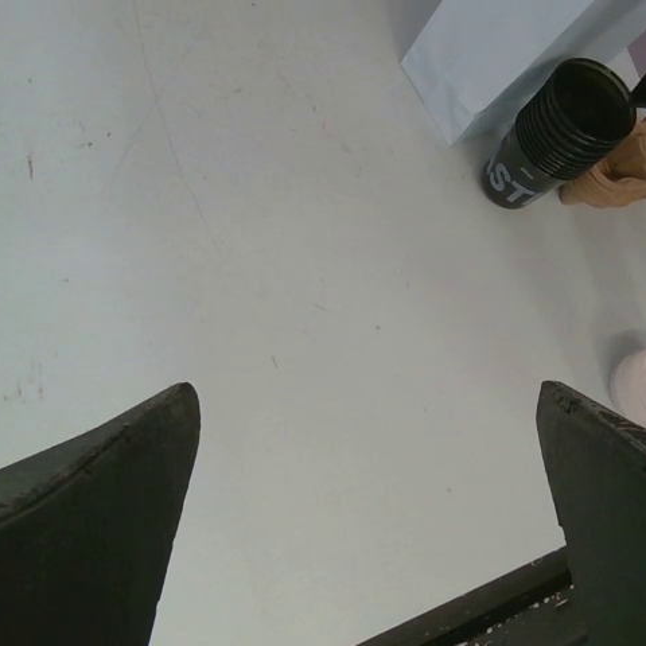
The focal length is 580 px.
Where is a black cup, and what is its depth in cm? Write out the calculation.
Location: (573, 124)
Edge pixels: (522, 111), (590, 168)
Apparent size = √((590 - 522)² + (168 - 111)²) = 89 px
Real size ≈ 8.5 cm
Depth = focal length · real size / apparent size = 580 · 8.5 / 89 = 55.4 cm
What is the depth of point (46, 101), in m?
0.480
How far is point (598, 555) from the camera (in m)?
0.110
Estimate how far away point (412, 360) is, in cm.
54.9
